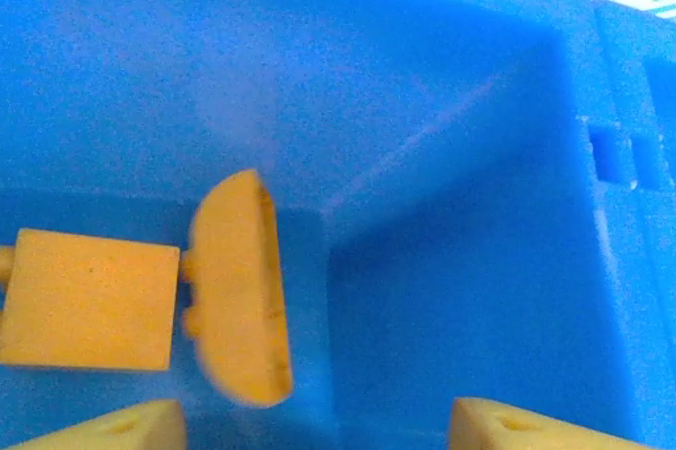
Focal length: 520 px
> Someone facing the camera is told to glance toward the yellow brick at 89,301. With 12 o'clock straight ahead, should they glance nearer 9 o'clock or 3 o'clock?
3 o'clock
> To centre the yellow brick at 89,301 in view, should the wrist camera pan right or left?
left
